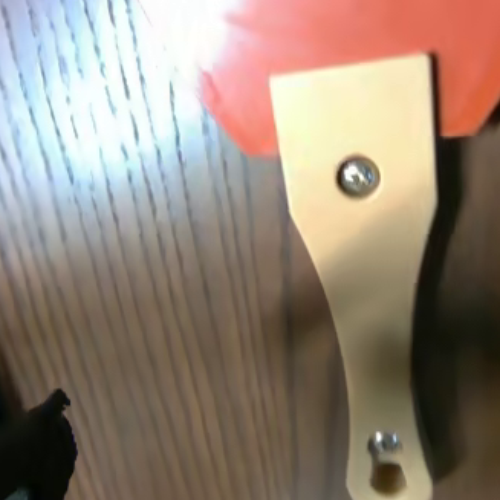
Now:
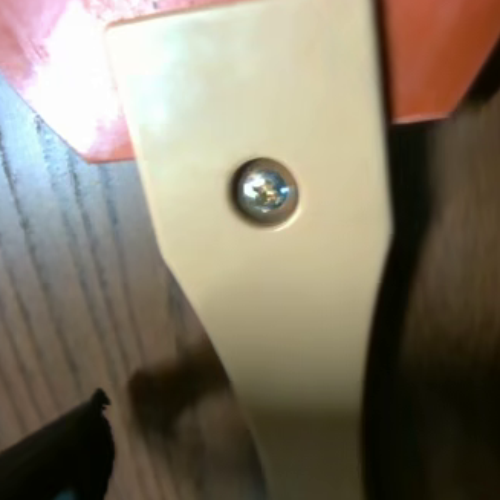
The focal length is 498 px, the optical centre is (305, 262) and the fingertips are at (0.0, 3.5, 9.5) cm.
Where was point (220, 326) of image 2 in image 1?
[325, 262]
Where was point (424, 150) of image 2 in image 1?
[458, 156]
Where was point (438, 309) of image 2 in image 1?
[465, 263]
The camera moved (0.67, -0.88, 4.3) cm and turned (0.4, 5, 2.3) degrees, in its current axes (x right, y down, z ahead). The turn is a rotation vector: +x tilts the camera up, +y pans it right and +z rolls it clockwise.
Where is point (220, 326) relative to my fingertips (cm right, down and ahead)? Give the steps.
Same point in image 1: (325, 262)
Lens distortion: small
Corrected for the turn = (325, 262) rotated by (-0.4, -5, -2.3) degrees = (282, 266)
Parallax in x = 282 - 220 = 62 px
Pixels from centre = 282 - 305 = -23 px
Depth = (focal length * move right - pixels from centre * move ahead) / parallax = (498 * 0.67 - (-23) * 4.3) / 62 = (333.66 - (-98.9)) / 62 = 432.56 / 62 = 7.0 cm
Right of the camera = (x - centre x) * depth / focal length = (220 - 305) * 7.0 / 498 = -1.2 cm
Down from the camera = (y - centre y) * depth / focal length = (326 - 262) * 7.0 / 498 = 0.9 cm
From the fingertips = (right, down, depth) - fingertips = (-1.2, 0.9, 7.0) - (0.0, 3.5, 9.5) = (-1.2, -2.6, -2.5) cm
If I closed now, would that point be between the fingertips? no
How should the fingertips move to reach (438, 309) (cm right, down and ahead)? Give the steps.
Same point in image 1: (465, 263)
Lens distortion: small
Corrected for the turn = (465, 263) rotated by (-0.4, -5, -2.3) degrees = (418, 261)
Parallax in y = 261 - 309 = -48 px
Pixels from centre = 261 - 262 = -1 px
Depth = (focal length * move down - pixels from centre * move ahead) / parallax = (498 * (-0.88) - (-1) * 4.3) / (-48) = (-438.24 - (-4.3)) / (-48) = -433.94 / (-48) = 9.0 cm
Right of the camera = (x - centre x) * depth / focal length = (438 - 305) * 9.0 / 498 = 2.4 cm
Down from the camera = (y - centre y) * depth / focal length = (309 - 262) * 9.0 / 498 = 0.8 cm
From the fingertips = (right, down, depth) - fingertips = (2.4, 0.8, 9.0) - (0.0, 3.5, 9.5) = (2.4, -2.7, -0.5) cm
If I closed now, would that point be between the fingertips? no
